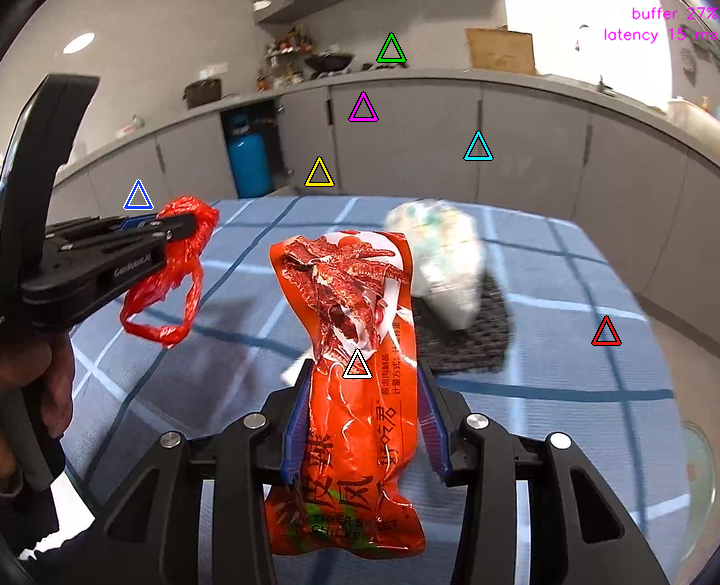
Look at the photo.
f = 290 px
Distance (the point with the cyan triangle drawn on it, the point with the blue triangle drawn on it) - 1.58 metres
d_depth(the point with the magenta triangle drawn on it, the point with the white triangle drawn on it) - 1.08 metres
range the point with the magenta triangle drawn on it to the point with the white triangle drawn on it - 1.43 metres
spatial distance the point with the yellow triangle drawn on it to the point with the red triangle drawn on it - 1.71 metres
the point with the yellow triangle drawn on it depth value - 1.65 metres
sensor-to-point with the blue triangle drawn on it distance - 1.08 metres
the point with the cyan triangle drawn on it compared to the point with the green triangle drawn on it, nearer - the point with the cyan triangle drawn on it
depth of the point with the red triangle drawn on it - 0.20 metres
